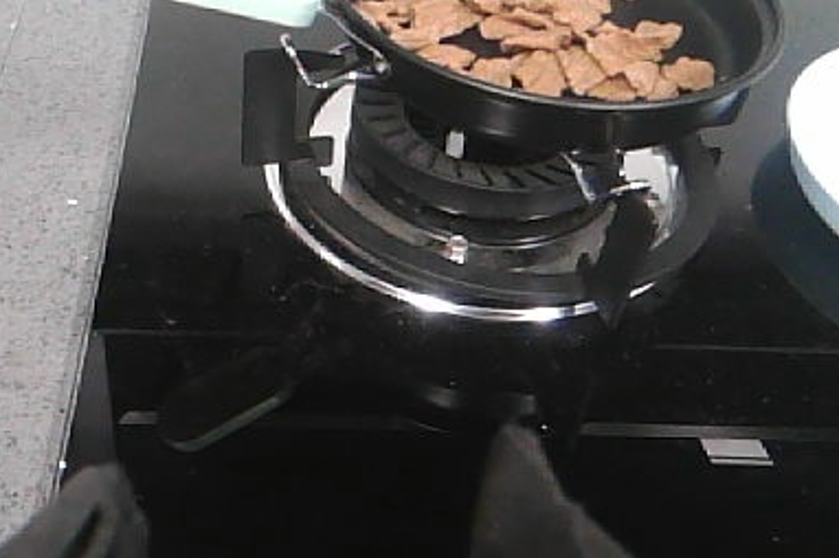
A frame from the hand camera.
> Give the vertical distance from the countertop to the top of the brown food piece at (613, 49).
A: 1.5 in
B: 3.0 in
B
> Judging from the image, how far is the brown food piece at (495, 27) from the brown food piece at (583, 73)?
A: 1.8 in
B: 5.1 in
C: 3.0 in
A
